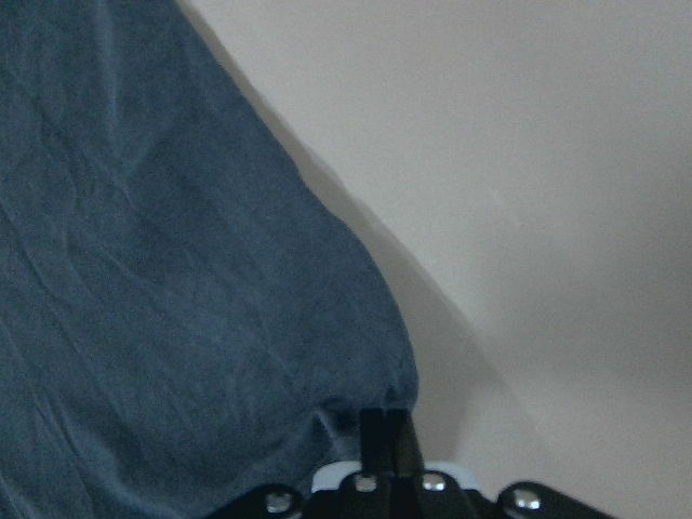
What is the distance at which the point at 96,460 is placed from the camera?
0.23 m

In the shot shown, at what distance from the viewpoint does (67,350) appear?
0.779 feet

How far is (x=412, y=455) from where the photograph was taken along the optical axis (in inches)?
4.92

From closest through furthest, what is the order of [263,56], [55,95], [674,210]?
[674,210] → [263,56] → [55,95]

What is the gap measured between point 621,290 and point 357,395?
0.10 metres

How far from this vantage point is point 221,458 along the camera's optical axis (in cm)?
21.7

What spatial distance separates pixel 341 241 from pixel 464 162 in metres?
0.06

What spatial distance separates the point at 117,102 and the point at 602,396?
23.2 centimetres

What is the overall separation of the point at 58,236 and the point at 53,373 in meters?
0.07

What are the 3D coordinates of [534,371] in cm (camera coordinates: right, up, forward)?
(7.0, -4.3, 18.7)

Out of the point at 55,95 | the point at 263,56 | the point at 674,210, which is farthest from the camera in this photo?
the point at 55,95

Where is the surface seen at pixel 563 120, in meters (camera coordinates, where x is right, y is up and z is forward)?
(0.077, 0.049, 0.179)

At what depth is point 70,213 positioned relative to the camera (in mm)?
232

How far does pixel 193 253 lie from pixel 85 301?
0.06m

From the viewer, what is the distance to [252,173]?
207 mm

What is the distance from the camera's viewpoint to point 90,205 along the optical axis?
0.749 ft

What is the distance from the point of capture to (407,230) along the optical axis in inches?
7.69

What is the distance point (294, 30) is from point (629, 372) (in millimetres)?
185

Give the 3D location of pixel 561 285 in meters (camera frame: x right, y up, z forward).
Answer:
(0.078, -0.010, 0.183)

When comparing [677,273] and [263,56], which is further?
[263,56]

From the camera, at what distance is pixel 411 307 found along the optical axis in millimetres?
196

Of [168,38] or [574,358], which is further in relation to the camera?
[168,38]

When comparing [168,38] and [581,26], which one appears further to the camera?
[168,38]
